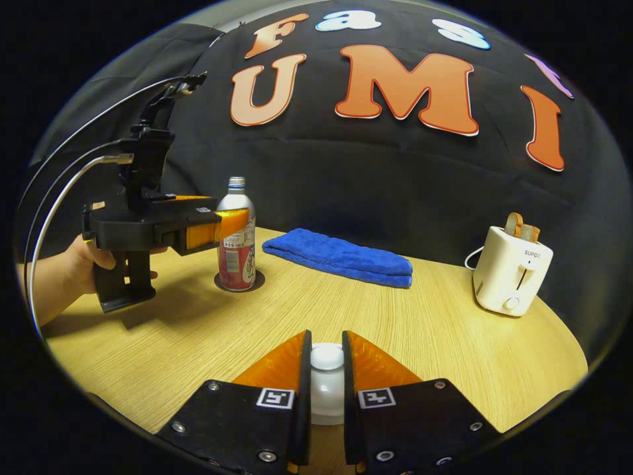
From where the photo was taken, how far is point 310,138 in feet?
1.630

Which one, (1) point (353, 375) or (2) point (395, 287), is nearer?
(1) point (353, 375)

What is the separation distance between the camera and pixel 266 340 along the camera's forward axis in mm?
223

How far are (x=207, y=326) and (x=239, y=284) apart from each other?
103mm

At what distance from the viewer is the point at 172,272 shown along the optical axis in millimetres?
343

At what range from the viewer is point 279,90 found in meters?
0.460

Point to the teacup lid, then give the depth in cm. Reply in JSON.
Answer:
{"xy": [326, 356], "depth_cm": 11.1}

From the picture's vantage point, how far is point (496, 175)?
34.4 cm

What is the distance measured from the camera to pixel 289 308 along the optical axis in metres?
0.298

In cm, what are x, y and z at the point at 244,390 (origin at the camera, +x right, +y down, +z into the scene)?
(-3.3, 7.5, 6.4)

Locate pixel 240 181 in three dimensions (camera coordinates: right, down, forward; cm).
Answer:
(-10.7, -9.0, 27.3)

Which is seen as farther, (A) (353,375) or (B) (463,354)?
(B) (463,354)

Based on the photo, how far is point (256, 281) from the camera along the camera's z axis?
369 millimetres

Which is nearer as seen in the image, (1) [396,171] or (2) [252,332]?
(2) [252,332]

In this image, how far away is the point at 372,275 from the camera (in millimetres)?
407

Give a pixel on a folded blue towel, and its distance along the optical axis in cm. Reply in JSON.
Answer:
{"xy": [339, 255], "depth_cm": 47.2}

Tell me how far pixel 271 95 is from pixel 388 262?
611mm

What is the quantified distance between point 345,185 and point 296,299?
0.346 metres

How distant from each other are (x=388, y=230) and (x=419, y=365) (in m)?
0.399

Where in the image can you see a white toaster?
(510, 274)
